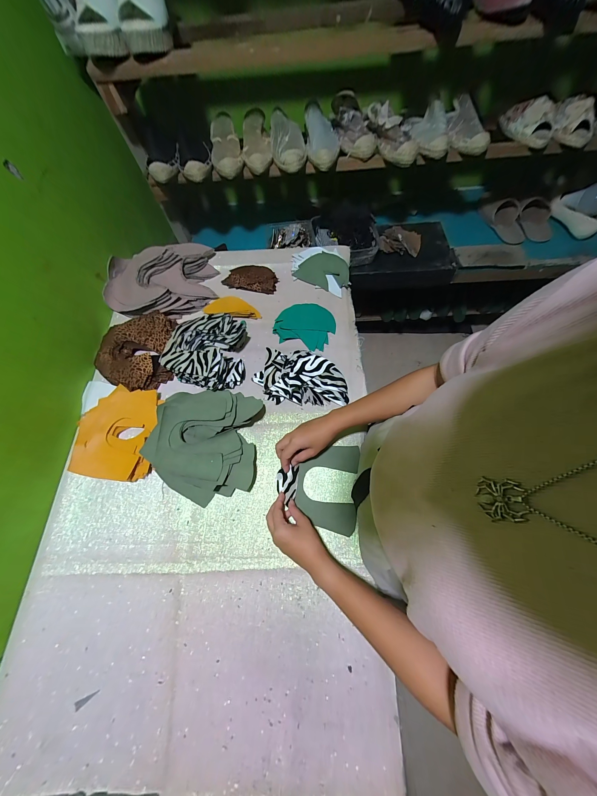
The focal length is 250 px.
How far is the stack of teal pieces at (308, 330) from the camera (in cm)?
61.7
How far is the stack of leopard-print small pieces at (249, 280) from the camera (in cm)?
68.2
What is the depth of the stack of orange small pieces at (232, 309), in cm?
64.0
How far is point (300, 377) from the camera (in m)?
0.517
